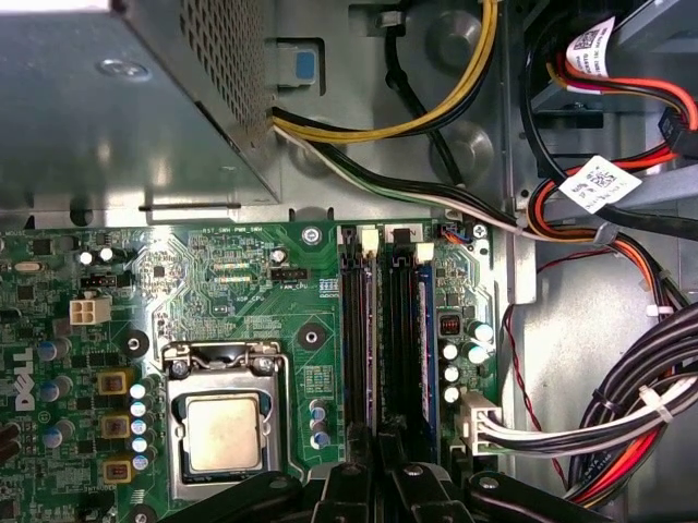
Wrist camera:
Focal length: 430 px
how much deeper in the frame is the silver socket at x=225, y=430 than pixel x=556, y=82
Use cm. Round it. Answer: 3 centimetres
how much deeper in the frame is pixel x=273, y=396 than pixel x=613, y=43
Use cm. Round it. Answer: 5 centimetres
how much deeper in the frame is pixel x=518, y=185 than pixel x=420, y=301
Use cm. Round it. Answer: 3 centimetres
